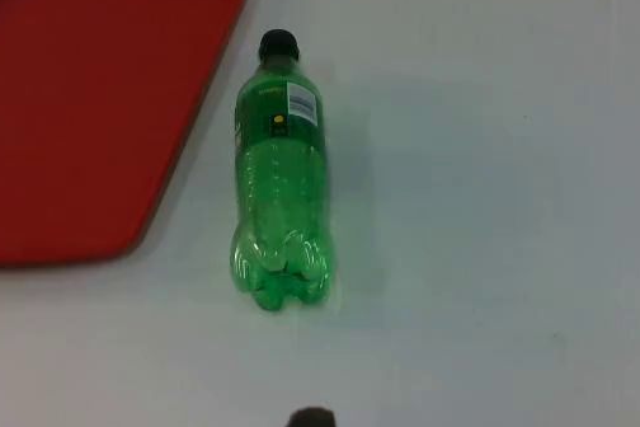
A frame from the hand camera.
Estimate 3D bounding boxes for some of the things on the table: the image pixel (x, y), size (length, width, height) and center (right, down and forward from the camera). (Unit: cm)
- green plastic bottle: [282, 245]; [23.1, 6.0, 6.1]; [-2.3, -4.5, 53.2] cm

